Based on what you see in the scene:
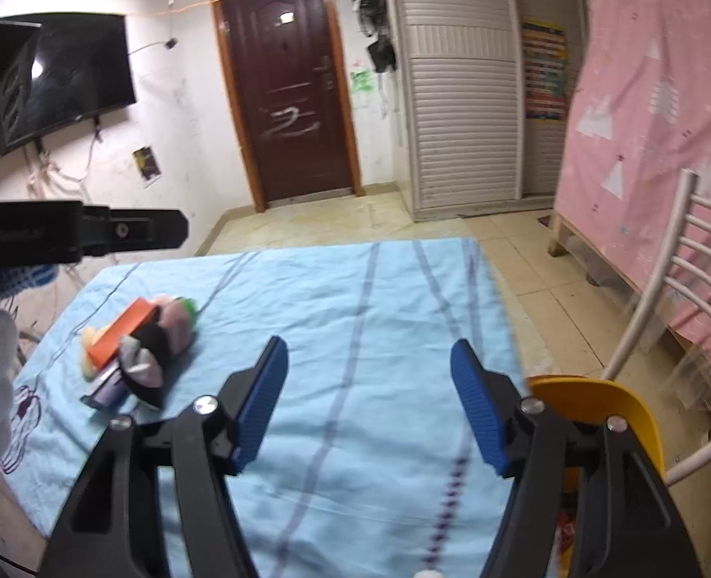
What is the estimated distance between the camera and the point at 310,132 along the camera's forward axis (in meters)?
2.173

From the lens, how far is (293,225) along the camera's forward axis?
219.5 cm

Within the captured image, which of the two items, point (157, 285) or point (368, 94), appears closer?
point (157, 285)

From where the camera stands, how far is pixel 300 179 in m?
2.399

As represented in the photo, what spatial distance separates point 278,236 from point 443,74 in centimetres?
149.9

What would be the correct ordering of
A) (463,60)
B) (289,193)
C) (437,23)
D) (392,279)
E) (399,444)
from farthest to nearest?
1. (289,193)
2. (463,60)
3. (437,23)
4. (392,279)
5. (399,444)

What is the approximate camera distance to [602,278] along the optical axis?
3.829 ft

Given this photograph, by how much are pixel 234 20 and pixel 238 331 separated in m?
2.529

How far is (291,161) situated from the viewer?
2307 mm

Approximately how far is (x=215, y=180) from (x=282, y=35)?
128.6 centimetres

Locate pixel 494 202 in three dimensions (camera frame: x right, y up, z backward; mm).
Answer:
(925, 566, -1873)

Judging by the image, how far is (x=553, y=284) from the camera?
1305 mm

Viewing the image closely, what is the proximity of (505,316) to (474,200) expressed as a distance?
187.8 cm

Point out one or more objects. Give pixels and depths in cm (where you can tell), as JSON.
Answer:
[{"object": "yellow bin", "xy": [611, 407], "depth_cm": 25.9}, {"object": "blue-clothed bench", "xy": [364, 305], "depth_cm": 26.4}, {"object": "white chair", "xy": [707, 274]}]

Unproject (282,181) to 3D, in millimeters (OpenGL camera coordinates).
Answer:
(-608, 870, -2399)

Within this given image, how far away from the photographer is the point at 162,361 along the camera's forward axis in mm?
219

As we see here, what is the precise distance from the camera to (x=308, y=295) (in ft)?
0.943

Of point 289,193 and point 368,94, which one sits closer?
point 368,94
